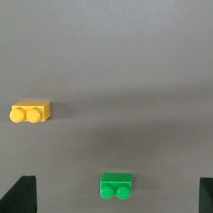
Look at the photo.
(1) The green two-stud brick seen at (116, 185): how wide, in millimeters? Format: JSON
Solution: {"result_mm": 63}
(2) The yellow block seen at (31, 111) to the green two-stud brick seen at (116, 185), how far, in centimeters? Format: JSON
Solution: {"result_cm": 22.2}
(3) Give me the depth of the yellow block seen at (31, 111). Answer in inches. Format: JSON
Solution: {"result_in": 20.4}
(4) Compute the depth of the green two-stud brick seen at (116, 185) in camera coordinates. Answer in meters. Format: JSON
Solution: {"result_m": 0.553}
